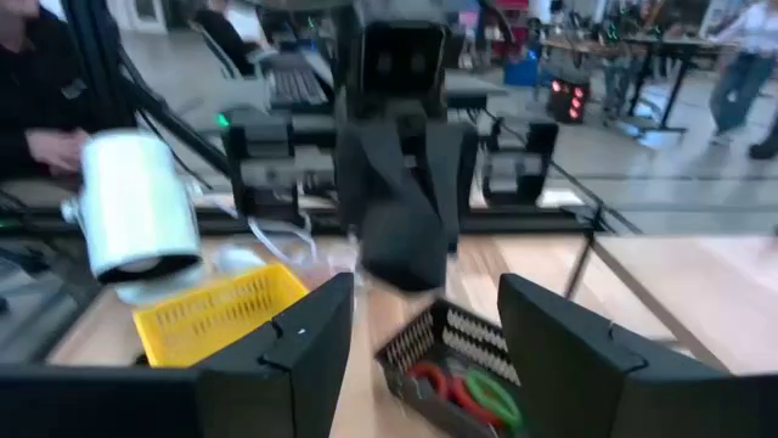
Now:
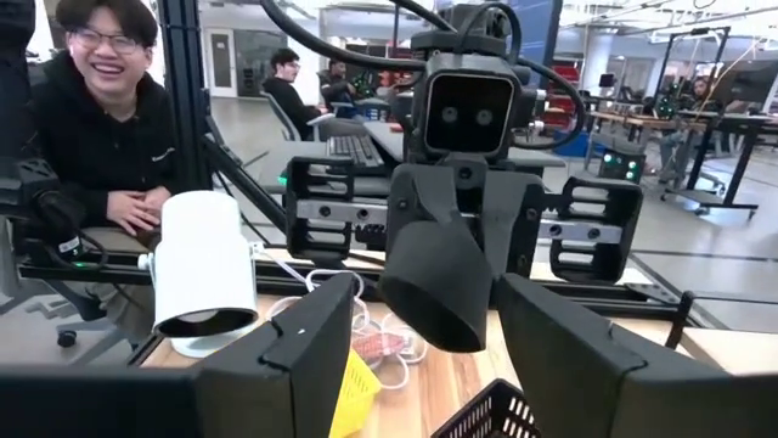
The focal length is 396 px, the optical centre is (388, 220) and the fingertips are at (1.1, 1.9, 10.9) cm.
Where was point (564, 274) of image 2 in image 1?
[494, 199]
